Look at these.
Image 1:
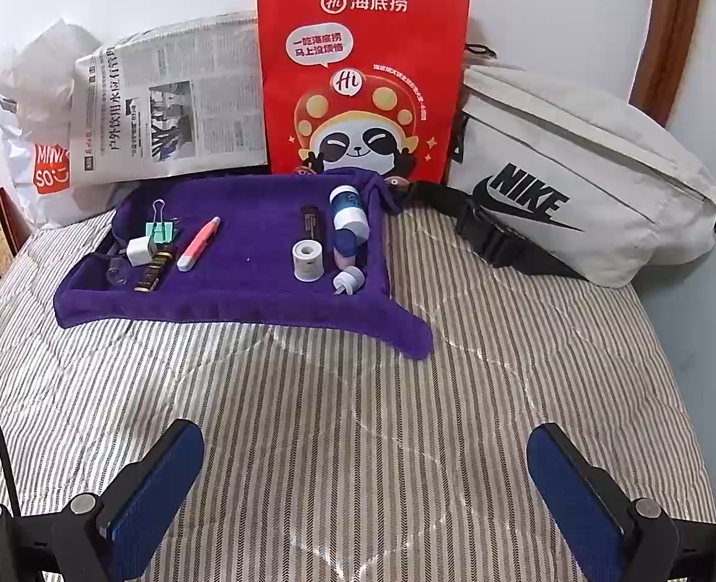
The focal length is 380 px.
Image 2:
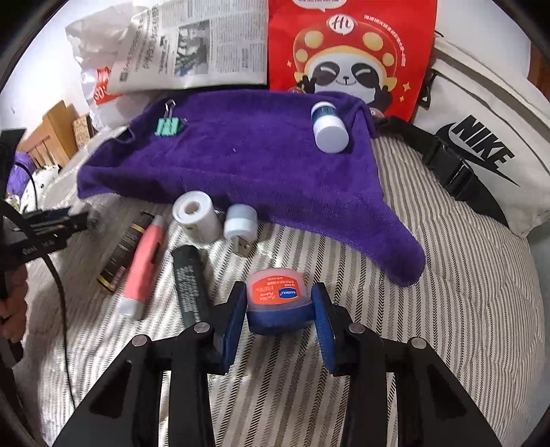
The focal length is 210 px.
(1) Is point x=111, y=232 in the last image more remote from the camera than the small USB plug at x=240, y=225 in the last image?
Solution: Yes.
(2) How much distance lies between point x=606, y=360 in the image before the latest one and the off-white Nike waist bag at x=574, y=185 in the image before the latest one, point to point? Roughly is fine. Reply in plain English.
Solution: It comes to 7 inches.
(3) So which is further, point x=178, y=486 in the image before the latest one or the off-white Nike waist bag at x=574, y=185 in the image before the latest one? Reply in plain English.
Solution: My answer is the off-white Nike waist bag at x=574, y=185 in the image before the latest one.
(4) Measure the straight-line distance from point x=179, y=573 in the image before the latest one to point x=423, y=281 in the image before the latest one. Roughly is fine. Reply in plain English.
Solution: Around 14 inches.
